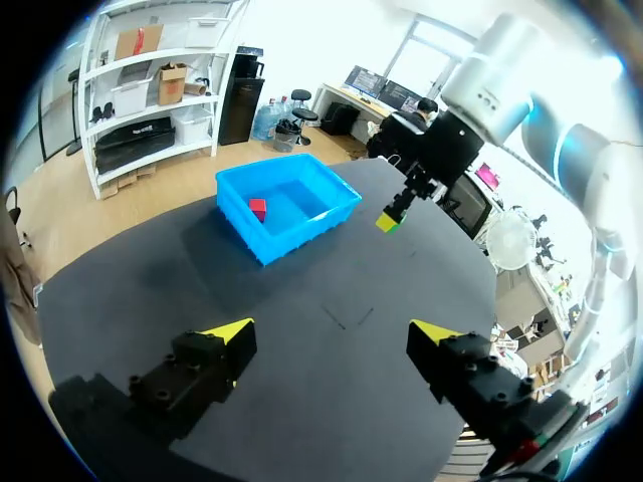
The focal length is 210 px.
the surface at 404,143/the surface at 376,142 closer to camera = the surface at 404,143
true distance the surface at 465,157 to the surface at 374,401 = 33.2 cm
range the surface at 404,143 to the surface at 306,126 = 290.9 cm
distance camera to the surface at 334,422 = 20.0 cm
larger camera distance the surface at 306,126 or the surface at 374,401 = the surface at 306,126
